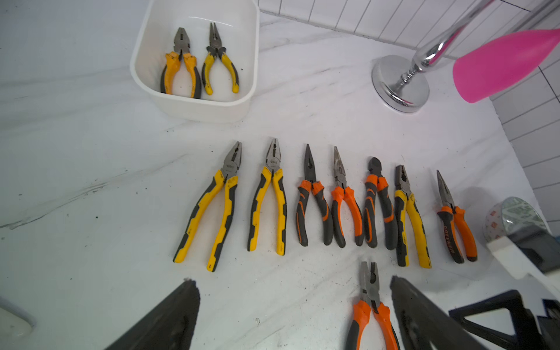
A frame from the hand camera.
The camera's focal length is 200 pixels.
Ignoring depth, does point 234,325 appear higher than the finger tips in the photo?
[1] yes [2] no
[2]
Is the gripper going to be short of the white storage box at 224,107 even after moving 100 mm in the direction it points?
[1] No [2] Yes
[2]
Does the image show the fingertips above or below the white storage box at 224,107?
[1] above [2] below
[2]
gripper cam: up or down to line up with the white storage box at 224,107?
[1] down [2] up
[2]
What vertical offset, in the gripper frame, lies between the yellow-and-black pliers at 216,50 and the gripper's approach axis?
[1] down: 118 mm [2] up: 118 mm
[2]
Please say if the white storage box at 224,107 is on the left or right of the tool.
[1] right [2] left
[2]
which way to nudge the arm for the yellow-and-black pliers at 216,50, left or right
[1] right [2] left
[2]
